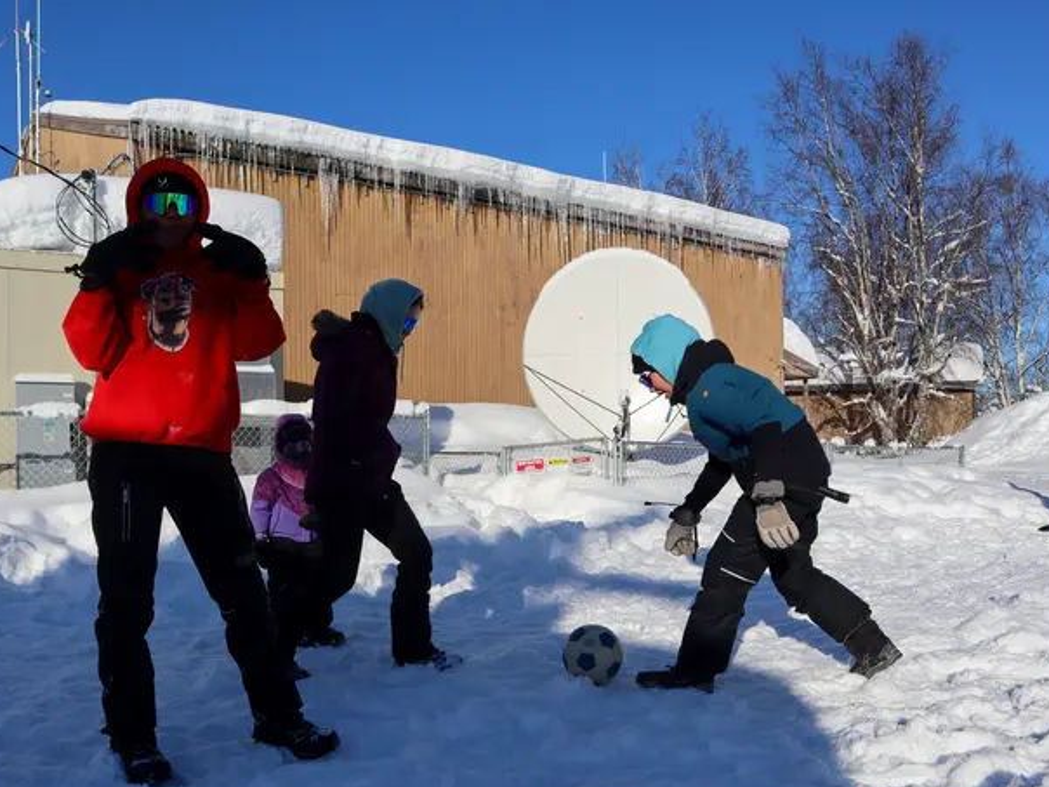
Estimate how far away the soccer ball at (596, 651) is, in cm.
374.4
